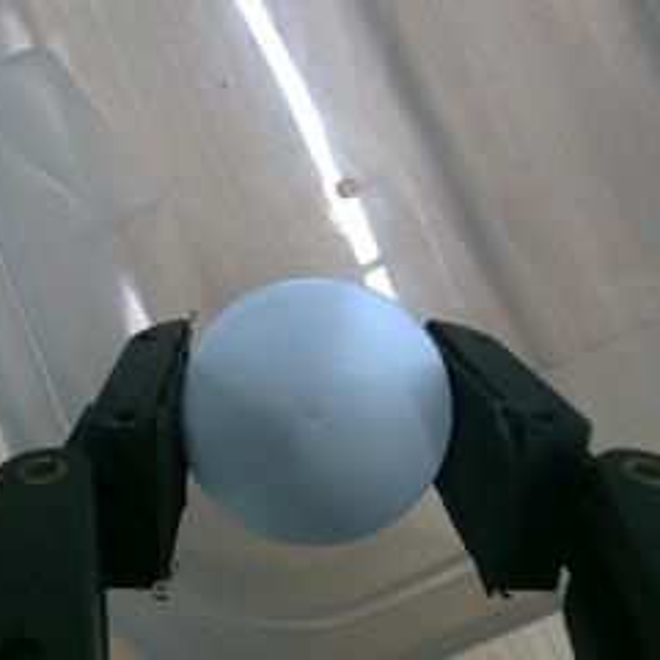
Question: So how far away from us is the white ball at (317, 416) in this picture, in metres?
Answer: 0.081

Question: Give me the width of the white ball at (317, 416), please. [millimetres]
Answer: 38

